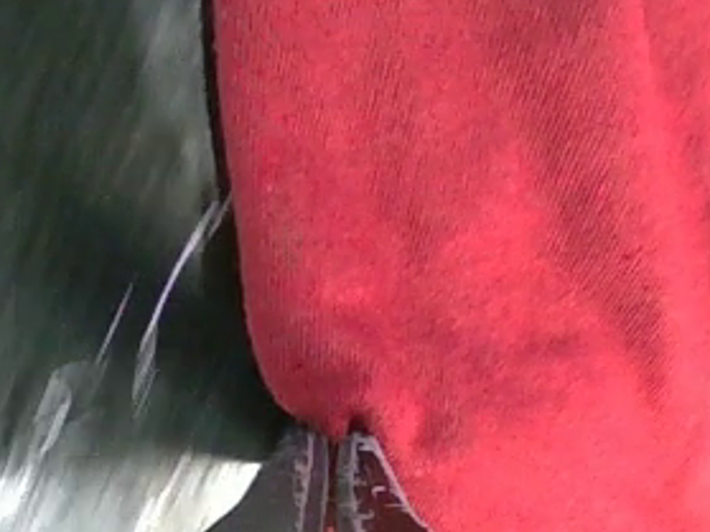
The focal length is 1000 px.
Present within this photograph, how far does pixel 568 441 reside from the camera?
0.159m

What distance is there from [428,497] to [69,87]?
81mm

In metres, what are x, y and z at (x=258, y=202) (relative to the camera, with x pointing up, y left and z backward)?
(0.008, 0.012, -0.125)

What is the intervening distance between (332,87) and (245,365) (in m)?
0.041

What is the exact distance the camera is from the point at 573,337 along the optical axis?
0.492 feet

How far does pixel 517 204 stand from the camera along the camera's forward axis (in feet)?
0.455

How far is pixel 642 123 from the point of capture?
0.138 m

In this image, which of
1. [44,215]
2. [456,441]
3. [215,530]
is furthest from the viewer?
[456,441]

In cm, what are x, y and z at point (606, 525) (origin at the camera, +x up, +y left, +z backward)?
(-4.5, -4.4, -17.1)

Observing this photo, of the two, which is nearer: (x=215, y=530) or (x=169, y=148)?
(x=215, y=530)

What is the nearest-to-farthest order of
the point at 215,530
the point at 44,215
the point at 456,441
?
the point at 215,530, the point at 44,215, the point at 456,441

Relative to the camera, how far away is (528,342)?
14.8 cm

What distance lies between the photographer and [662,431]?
0.544 feet

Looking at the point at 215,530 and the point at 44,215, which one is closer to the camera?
the point at 215,530

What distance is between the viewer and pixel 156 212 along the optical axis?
0.126 metres

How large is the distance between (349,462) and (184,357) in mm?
28

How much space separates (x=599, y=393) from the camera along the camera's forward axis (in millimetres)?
156

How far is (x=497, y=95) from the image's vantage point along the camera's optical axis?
132mm

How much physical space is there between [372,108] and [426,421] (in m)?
0.048

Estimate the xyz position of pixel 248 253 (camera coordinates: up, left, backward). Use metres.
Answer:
(0.002, 0.014, -0.128)

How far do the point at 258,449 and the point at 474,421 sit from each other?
1.30 inches

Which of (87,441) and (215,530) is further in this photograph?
(87,441)

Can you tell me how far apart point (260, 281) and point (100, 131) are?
2.8 cm
